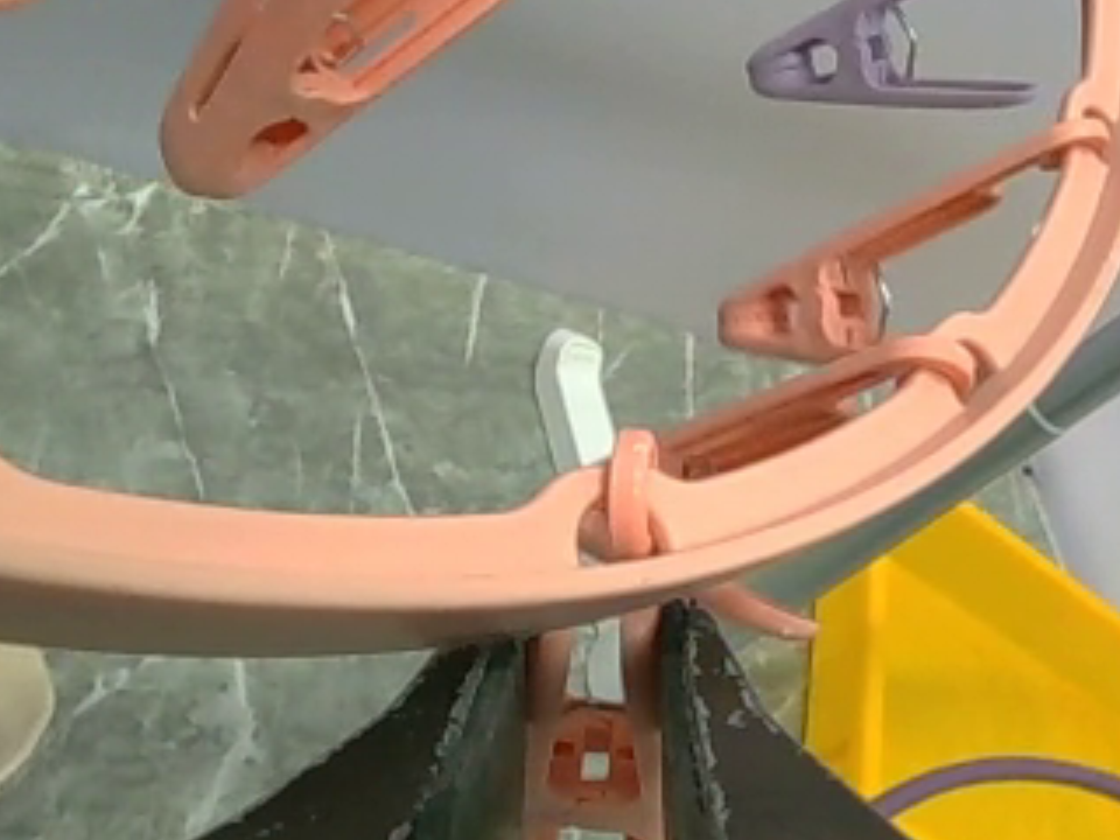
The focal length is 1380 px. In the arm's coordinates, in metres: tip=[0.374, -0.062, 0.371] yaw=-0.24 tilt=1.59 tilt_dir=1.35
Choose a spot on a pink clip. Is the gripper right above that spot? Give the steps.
Pink clip: at (593, 768)
Going straight down, the gripper lands at: (602, 630)
Offset right in the image ~ 0.008 m
Offset up in the image ~ -0.008 m
Image right, in the arm's axes = (cos(yaw), sin(yaw)) = (cos(-0.24), sin(-0.24)) = (0.971, -0.238)
Image up, in the arm's axes = (-sin(yaw), cos(yaw)) = (0.238, 0.971)
Move = offset right * image right + offset up * image up = 0.008 * (0.971, -0.238) + (-0.008) * (0.238, 0.971) = (0.006, -0.010) m
New position = tip + move = (0.374, -0.062) + (0.006, -0.010) = (0.380, -0.072) m
Length of the move = sqrt(0.006**2 + (-0.010)**2) = 0.012 m
Lined up (within 0.02 m)? 0.012 < 0.02, so yes
